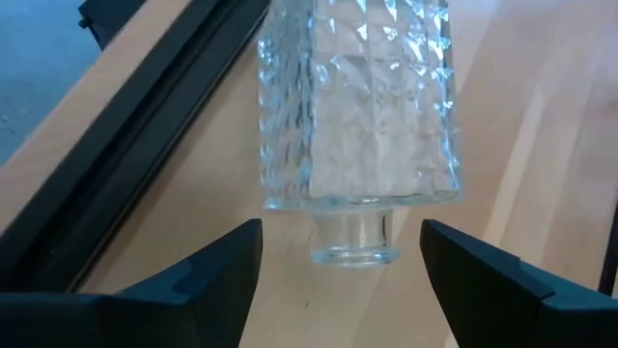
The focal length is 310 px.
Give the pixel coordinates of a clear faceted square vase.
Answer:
[357,106]

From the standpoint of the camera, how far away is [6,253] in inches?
3.31

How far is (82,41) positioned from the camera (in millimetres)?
784

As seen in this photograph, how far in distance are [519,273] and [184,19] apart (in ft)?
0.403

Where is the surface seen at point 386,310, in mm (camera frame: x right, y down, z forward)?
(33, 58, 136)

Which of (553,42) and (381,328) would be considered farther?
(553,42)

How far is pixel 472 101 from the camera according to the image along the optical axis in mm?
167

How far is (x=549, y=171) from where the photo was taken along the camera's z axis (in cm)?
18.5

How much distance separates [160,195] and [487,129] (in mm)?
164

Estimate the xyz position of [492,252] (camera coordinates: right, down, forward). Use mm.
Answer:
(46, 19, 79)

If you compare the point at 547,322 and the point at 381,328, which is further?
the point at 381,328

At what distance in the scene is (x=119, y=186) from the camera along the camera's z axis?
9.7cm

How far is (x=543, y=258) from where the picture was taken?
0.175 metres

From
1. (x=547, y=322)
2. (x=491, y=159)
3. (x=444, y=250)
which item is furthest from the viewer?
(x=491, y=159)

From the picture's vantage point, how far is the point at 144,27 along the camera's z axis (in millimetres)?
112

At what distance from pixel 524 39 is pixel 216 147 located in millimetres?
195

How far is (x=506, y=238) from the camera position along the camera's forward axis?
167 mm

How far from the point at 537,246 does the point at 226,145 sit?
17.7 centimetres
